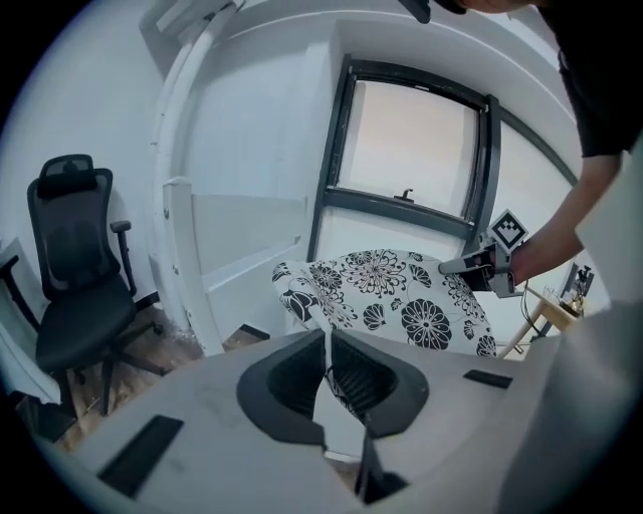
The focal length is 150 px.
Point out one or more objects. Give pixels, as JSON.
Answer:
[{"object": "cushion", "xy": [402, 300]}]

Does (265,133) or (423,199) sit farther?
(423,199)

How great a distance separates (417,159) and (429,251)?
52.0 cm

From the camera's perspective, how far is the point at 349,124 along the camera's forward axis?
692 mm

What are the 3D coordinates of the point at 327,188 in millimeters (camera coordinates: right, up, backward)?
(21, 374, -788)

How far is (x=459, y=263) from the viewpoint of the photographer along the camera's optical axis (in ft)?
0.776

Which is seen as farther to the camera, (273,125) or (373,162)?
(373,162)

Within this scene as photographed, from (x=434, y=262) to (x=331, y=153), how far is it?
719mm

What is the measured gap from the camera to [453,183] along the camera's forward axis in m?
0.630

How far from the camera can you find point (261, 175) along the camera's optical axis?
1.734 feet

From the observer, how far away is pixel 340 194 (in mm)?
793

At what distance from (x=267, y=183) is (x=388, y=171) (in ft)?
2.029

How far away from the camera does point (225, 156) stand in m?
0.546

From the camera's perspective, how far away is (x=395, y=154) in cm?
68.0

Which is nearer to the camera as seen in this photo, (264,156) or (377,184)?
(264,156)

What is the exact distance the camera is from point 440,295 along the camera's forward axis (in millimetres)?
257

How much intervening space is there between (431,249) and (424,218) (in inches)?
7.31

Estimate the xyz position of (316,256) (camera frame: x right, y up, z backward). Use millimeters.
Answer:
(-39, -1, -966)
